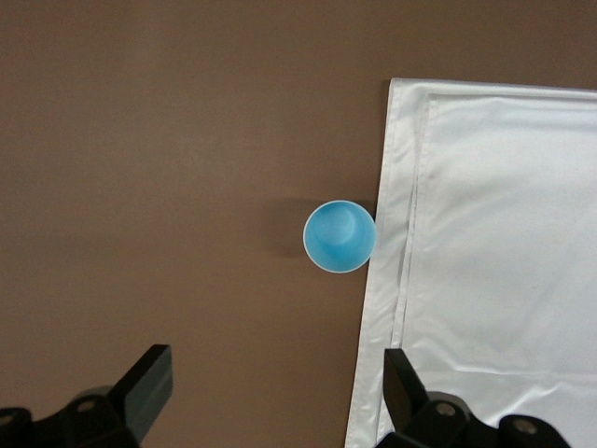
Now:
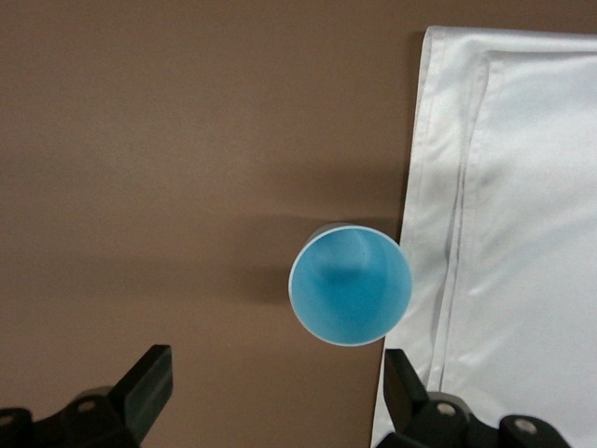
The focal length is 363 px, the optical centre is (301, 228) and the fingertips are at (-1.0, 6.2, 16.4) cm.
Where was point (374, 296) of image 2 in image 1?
[358, 251]
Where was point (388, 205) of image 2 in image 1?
[368, 191]
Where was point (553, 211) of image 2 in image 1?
[478, 196]
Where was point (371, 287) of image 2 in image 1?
[356, 245]
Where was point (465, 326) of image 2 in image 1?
[420, 273]
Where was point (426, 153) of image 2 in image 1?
[392, 158]
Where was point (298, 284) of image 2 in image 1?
[308, 239]
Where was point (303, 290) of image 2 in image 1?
[312, 243]
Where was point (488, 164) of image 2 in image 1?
[433, 165]
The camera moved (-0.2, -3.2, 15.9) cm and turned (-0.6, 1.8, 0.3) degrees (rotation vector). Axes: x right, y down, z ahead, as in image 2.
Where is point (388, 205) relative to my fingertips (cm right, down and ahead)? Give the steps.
Match in image 1: (368, 191)
Lens distortion: small
With the camera's turn undone = (368, 191) rotated by (0.6, -1.8, -0.3) degrees = (356, 187)
Shift in x = 356 - 388 = -32 px
Pixels from centre = 356 - 301 = 55 px
Depth = (focal length × move right - pixels from centre × move ahead) / shift = (363 × (-0.2) - 55 × 15.9) / (-32) = (-72.6 - 874.5) / (-32) = -947.1 / (-32) = 29.6 cm
Right of the camera = (x - centre x) × depth / focal length = (388 - 301) × 29.6 / 363 = 7.1 cm
Down from the camera = (y - centre y) × depth / focal length = (205 - 228) × 29.6 / 363 = -1.9 cm
Offset = (right, down, depth) - fingertips = (7.1, -1.9, 29.6) - (-1.0, 6.2, 16.4) = (8.1, -8.1, 13.2) cm
Between the fingers? no
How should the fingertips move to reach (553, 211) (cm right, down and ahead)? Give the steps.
Match in image 1: (478, 196)
Lens distortion: small
With the camera's turn undone = (478, 196) rotated by (0.6, -1.8, -0.3) degrees = (464, 192)
Shift in x = 464 - 553 = -89 px
Pixels from centre = 464 - 301 = 163 px
Depth = (focal length × move right - pixels from centre × move ahead) / shift = (363 × (-0.2) - 163 × 15.9) / (-89) = (-72.6 - 2591.7) / (-89) = -2664.3 / (-89) = 29.9 cm
Right of the camera ≈ 21.0 cm
Down from the camera ≈ -1.4 cm
Offset = (right, down, depth) - fingertips = (21.0, -1.4, 29.9) - (-1.0, 6.2, 16.4) = (22.0, -7.6, 13.5) cm
Between the fingers? no
